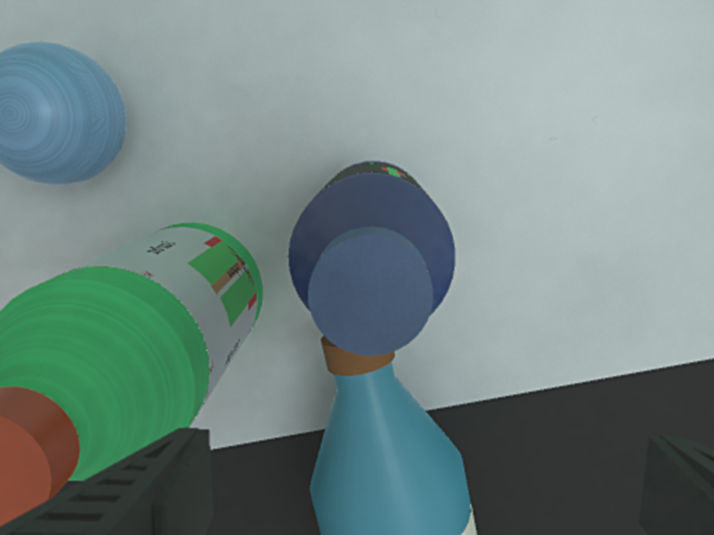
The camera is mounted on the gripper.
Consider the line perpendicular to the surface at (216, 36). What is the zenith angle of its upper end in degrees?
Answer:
~0°.
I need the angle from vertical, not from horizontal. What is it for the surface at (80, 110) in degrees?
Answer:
~41°.
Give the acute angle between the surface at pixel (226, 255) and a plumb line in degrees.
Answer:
~0°.
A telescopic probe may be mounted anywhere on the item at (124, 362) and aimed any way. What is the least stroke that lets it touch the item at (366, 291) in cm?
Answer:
~3 cm.
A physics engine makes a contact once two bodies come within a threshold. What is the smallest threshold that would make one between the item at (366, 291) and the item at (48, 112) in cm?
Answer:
~8 cm.
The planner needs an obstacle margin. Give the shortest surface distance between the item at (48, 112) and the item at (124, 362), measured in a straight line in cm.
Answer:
~3 cm.
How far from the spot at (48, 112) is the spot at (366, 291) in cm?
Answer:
~15 cm.
